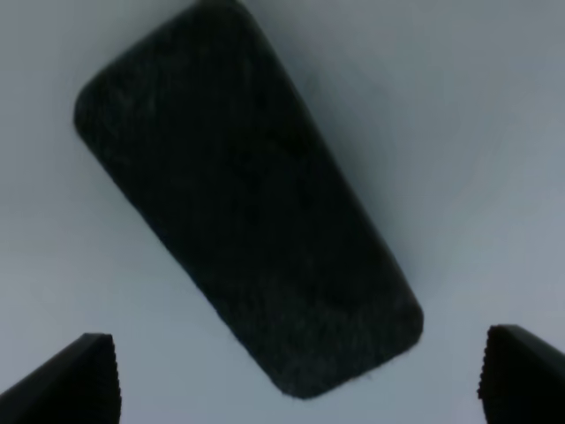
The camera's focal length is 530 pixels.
> Does the gap between the lens and the eraser at 248,195 exceed 7 cm?
Yep.
> Estimate how far from the lens point 199,132 is. Use cm.
I'd estimate 13.1 cm.
> What is the distance between point 1,399 and the eraser at 248,195, measured point to point? Use cm.
Roughly 7.0 cm in a straight line.
> In this picture, how far from the camera is point 164,338? Use cm.
It's roughly 17.9 cm from the lens.
